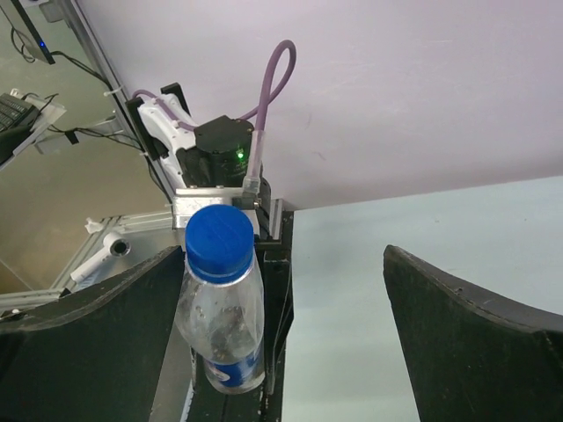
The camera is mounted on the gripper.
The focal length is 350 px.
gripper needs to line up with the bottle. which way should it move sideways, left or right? left
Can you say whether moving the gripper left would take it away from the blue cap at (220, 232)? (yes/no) No.
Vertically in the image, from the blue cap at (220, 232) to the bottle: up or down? down
